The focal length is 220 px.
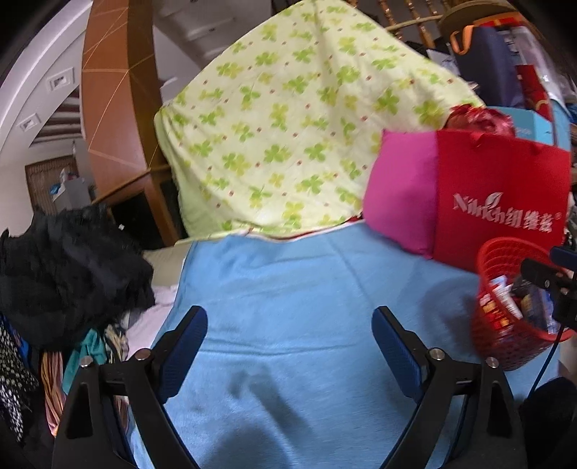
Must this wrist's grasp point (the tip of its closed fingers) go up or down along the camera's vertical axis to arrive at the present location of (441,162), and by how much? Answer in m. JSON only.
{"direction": "up", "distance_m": 0.214}

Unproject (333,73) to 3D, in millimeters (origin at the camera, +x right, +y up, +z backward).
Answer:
(199, 775, -747)

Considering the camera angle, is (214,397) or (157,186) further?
(157,186)

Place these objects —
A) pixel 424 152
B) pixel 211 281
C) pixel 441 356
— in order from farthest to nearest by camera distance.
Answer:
pixel 211 281, pixel 424 152, pixel 441 356

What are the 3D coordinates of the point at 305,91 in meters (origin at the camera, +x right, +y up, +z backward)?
(0.085, 0.762, -0.882)

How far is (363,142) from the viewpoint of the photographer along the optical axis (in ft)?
2.654

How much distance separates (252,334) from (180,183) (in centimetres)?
90.8

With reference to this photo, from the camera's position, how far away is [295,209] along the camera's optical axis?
94.1cm

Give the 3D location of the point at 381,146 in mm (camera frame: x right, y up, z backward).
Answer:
(334, 359, -681)

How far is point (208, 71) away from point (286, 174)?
29.00 inches

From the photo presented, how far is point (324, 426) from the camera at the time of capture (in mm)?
225

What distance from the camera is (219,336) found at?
441mm

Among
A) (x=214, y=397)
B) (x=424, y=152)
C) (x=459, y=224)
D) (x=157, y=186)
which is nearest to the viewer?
(x=214, y=397)

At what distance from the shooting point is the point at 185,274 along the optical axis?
0.681 metres

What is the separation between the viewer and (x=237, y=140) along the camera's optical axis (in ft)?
3.140

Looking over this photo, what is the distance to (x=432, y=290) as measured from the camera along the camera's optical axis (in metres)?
0.398

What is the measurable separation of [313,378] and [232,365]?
15.8 cm

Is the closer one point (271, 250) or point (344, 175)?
point (271, 250)

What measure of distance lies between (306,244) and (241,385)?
525 mm

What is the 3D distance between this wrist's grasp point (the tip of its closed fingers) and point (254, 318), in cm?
38.1

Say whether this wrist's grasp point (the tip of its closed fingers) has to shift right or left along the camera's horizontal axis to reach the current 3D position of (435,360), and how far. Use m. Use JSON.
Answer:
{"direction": "right", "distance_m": 0.055}

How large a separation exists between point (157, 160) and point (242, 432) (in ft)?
3.745

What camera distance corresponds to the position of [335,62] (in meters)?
0.697

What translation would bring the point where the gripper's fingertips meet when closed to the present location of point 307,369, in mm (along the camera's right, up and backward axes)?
(32, -169, -198)

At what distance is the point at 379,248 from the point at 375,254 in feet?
0.152

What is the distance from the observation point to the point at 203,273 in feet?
2.232
